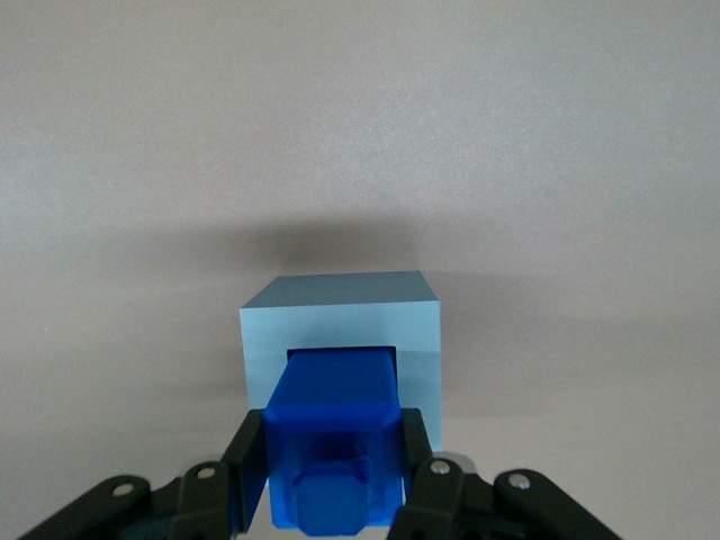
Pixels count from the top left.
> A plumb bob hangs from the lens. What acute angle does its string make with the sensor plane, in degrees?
81°.
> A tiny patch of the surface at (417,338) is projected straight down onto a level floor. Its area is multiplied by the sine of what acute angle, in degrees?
88°.
